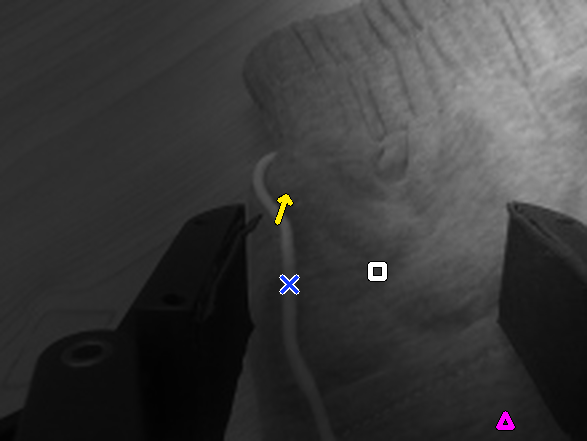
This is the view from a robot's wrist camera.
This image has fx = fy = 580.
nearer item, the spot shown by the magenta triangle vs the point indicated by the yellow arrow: spot shown by the magenta triangle
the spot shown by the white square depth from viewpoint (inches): 4
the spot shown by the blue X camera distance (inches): 4
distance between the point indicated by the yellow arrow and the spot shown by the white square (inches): 1
